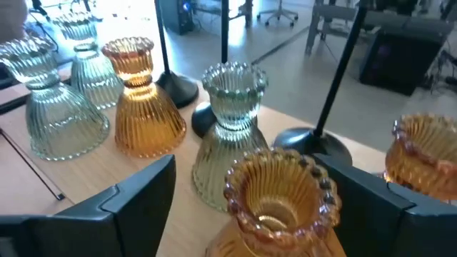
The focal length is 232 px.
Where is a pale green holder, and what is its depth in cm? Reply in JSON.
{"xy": [232, 107], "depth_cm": 13.3}
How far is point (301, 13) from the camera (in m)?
3.893
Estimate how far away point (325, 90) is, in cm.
215.3
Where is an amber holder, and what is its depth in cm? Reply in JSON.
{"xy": [281, 196], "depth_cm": 9.6}
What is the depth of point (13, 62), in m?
0.173
